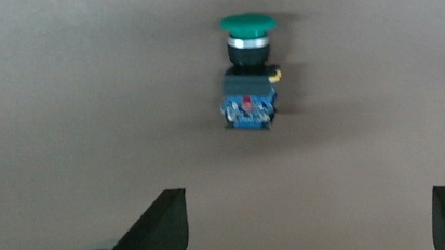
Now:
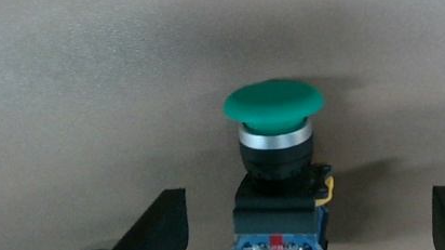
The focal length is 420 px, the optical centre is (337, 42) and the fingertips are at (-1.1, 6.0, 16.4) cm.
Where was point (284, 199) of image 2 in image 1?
[252, 77]
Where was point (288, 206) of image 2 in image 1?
[255, 81]
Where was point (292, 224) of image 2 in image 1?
[256, 91]
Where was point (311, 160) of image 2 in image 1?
[268, 58]
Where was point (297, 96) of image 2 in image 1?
[261, 20]
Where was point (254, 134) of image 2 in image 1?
[235, 38]
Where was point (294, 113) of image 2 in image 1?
[259, 27]
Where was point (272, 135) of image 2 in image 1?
[246, 39]
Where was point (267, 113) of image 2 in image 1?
[243, 26]
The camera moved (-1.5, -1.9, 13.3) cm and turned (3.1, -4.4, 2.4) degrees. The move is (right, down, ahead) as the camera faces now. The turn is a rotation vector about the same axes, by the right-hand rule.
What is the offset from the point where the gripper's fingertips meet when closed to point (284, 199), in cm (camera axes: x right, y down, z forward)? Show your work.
In image 1: (252, 77)
Lens distortion: small
Without the rotation = (252, 77) rotated by (-3.1, 4.4, -2.4) degrees = (287, 102)
Shift in y = 102 − 199 = -97 px
Pixels from centre = 102 − 42 = 60 px
Depth = (focal length × move down − pixels from centre × move ahead) / shift = (420 × (-1.9) − 60 × 13.3) / (-97) = (-798 − 798) / (-97) = -1596 / (-97) = 16.5 cm
Right of the camera = (x − centre x) × depth / focal length = (284 − 337) × 16.5 / 420 = -2.1 cm
Down from the camera = (y − centre y) × depth / focal length = (199 − 42) × 16.5 / 420 = 6.2 cm
From the fingertips = (right, down, depth) − fingertips = (-2.1, 6.2, 16.5) − (-1.1, 6.0, 16.4) = (-1.0, 0.2, 0.1) cm
Would closing now pinch that exact spot? yes
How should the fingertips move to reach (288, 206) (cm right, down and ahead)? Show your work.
In image 1: (255, 81)
Lens distortion: small
Without the rotation = (255, 81) rotated by (-3.1, 4.4, -2.4) degrees = (290, 106)
Shift in y = 106 − 206 = -100 px
Pixels from centre = 106 − 42 = 64 px
Depth = (focal length × move down − pixels from centre × move ahead) / shift = (420 × (-1.9) − 64 × 13.3) / (-100) = (-798 − 851.2) / (-100) = -1649.2 / (-100) = 16.5 cm
Right of the camera = (x − centre x) × depth / focal length = (288 − 337) × 16.5 / 420 = -1.9 cm
Down from the camera = (y − centre y) × depth / focal length = (206 − 42) × 16.5 / 420 = 6.4 cm
From the fingertips = (right, down, depth) − fingertips = (-1.9, 6.4, 16.5) − (-1.1, 6.0, 16.4) = (-0.8, 0.4, 0.1) cm
Would closing now pinch that exact spot? yes
